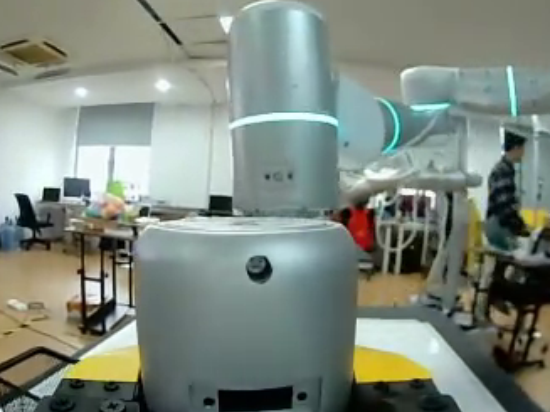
- Which object, pixel 360,222 or pixel 22,279, has more distance to the camera?
= pixel 360,222
- Which is the more distant of pixel 160,202 and pixel 120,229?
= pixel 160,202
- By how much does the camera's distance to pixel 76,229 exceed its distance to pixel 145,301, in meters? Number only.
= 1.94
- dist pixel 120,229 to pixel 76,229, in meters? Number only.
= 0.29
- depth from camera for pixel 476,84
Give it in meters. Number only.
= 0.62
- So how far is pixel 22,279 from pixel 360,222, in meters? Number only.
= 3.94
